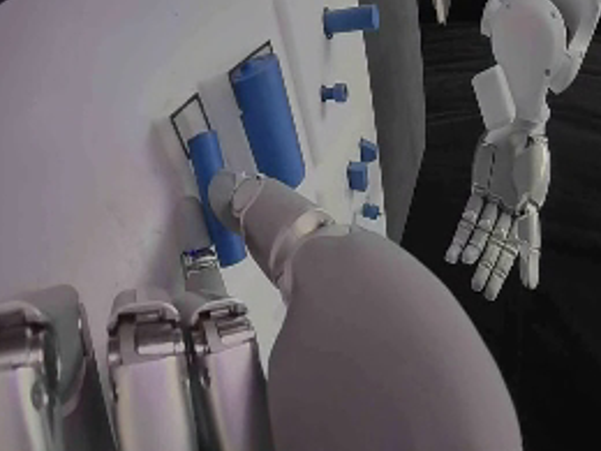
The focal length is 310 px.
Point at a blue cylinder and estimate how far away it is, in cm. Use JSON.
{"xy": [260, 84], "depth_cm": 14.6}
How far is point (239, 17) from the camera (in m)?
0.162
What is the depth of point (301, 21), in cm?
21.0
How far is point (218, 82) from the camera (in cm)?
15.8
